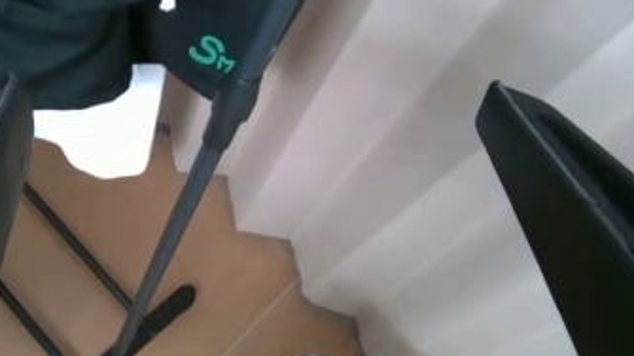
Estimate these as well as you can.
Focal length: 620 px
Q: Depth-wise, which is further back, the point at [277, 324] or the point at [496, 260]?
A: The point at [277, 324]
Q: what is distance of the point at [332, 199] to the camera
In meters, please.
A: 1.22 m
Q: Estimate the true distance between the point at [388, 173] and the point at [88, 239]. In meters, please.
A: 0.59 m
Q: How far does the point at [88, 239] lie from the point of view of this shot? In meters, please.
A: 1.18 m
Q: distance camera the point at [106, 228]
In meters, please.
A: 1.20 m
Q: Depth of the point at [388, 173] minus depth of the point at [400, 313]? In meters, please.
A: -0.16 m
